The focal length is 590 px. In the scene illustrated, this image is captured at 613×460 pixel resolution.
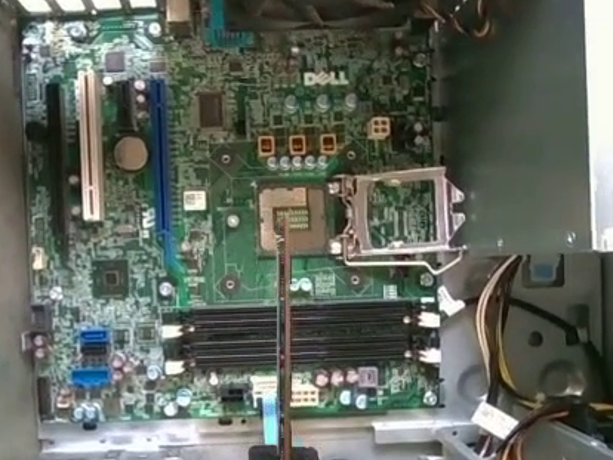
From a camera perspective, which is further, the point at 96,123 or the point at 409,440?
the point at 409,440

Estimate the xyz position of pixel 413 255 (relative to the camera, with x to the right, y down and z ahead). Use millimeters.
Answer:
(62, 15, 353)

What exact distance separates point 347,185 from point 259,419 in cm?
15.2

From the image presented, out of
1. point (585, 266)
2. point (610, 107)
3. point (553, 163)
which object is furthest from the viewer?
point (585, 266)

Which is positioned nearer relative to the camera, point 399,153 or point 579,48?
point 579,48

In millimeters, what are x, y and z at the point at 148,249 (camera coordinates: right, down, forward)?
(-95, 11, 345)

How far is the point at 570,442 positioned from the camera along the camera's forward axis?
0.30 metres

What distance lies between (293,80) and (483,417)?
22.6 cm

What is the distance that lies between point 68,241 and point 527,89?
25.6cm

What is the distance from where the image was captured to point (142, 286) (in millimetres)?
343

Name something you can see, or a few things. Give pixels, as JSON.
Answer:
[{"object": "ram", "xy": [285, 324]}]

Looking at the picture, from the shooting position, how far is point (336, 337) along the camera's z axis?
13.72 inches

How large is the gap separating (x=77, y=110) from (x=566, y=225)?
26.8 centimetres

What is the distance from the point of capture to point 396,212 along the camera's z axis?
36.2cm

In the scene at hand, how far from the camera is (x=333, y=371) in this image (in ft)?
1.14

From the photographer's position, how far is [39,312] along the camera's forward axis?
1.084ft

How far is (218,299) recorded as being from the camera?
34.7cm

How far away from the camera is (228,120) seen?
1.164ft
